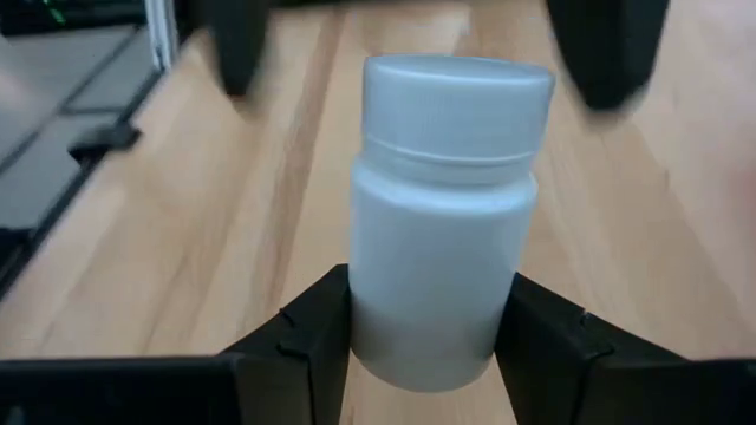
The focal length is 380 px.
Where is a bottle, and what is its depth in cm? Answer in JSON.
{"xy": [455, 110], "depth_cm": 6.2}
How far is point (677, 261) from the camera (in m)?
0.204
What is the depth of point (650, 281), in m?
0.199
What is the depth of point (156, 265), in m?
0.244
